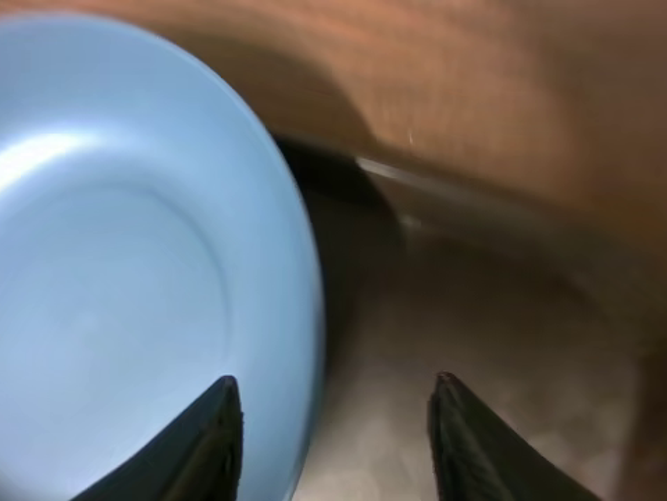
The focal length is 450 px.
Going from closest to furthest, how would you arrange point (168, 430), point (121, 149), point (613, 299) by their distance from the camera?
point (168, 430)
point (613, 299)
point (121, 149)

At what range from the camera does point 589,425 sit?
0.149m

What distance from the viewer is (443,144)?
173mm

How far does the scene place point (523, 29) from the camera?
177mm

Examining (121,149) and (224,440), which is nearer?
(224,440)

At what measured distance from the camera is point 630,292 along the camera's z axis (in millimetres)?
154

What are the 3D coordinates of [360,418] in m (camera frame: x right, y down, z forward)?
(0.010, 0.059, 0.160)

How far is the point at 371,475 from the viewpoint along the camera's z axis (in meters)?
0.156

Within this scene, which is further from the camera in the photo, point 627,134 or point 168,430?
point 627,134

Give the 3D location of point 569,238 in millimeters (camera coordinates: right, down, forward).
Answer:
(83, -4, 159)

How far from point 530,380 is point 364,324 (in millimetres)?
59

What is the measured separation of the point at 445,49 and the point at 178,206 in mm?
123

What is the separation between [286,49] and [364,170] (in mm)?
68

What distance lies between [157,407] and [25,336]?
66 mm

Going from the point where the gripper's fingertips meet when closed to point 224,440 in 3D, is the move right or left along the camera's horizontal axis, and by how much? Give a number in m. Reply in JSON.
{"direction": "left", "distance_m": 0.018}

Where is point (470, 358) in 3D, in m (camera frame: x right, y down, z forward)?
(0.048, 0.038, 0.158)

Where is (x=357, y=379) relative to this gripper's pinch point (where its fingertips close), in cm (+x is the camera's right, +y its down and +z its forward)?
(1.0, 1.2, 6.7)

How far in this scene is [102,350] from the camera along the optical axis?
17.5 centimetres

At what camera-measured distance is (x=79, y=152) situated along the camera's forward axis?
0.178 m

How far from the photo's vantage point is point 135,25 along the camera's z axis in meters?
0.203

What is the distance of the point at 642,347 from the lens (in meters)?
0.151

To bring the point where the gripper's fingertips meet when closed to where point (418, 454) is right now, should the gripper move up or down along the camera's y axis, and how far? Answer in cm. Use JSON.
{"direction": "down", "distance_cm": 3.6}

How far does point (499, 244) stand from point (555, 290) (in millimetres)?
25

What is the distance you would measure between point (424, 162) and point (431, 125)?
15 mm

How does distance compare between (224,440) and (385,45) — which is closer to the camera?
(224,440)

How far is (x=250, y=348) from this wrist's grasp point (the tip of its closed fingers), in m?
0.069

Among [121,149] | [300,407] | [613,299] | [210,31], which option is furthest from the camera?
[210,31]
